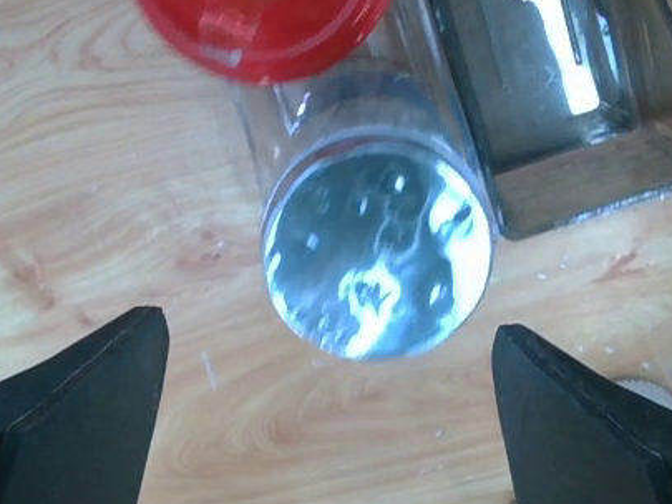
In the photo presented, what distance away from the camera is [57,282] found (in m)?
0.348

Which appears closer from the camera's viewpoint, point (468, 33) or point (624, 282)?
point (468, 33)

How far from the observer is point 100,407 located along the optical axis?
109 mm

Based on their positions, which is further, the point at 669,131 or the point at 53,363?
the point at 669,131

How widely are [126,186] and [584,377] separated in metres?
0.263

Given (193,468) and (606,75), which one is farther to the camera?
(193,468)

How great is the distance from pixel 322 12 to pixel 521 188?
0.524 ft

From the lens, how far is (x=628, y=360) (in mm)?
359

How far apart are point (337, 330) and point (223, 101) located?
6.55 inches

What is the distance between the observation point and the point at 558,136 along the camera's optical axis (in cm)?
31.6

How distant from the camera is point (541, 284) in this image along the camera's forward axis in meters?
0.344

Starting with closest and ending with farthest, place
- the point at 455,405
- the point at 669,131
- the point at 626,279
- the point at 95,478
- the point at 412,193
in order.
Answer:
the point at 95,478 < the point at 412,193 < the point at 669,131 < the point at 626,279 < the point at 455,405

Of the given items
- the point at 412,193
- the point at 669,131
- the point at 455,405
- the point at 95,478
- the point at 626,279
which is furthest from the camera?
the point at 455,405

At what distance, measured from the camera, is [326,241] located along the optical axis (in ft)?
0.567

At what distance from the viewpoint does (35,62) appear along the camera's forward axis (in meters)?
0.308

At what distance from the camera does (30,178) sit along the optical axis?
0.328 m

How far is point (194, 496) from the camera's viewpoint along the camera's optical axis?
0.395 meters

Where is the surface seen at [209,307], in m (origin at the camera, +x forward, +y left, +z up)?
(0.351, 0.062, -0.027)

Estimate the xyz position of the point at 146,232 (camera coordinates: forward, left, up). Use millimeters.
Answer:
(337, 89, 9)

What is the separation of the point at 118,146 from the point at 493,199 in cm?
16.9

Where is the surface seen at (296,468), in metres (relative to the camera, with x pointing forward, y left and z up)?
(0.386, 0.021, -0.116)

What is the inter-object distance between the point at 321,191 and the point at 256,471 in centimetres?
25.8

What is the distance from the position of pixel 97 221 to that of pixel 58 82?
6.5cm
